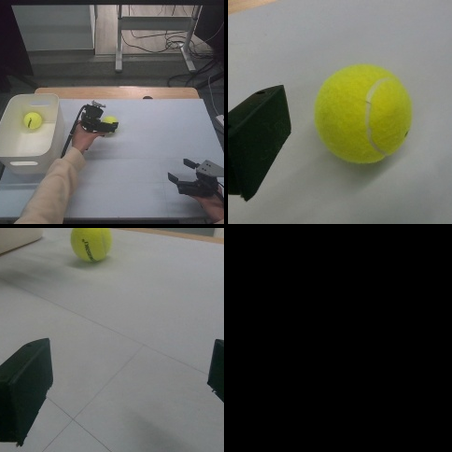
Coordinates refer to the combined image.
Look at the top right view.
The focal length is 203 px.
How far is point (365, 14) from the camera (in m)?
0.223
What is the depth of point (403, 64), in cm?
20.1
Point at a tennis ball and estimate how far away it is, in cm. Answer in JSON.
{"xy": [363, 113], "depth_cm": 10.9}
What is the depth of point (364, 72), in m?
0.119
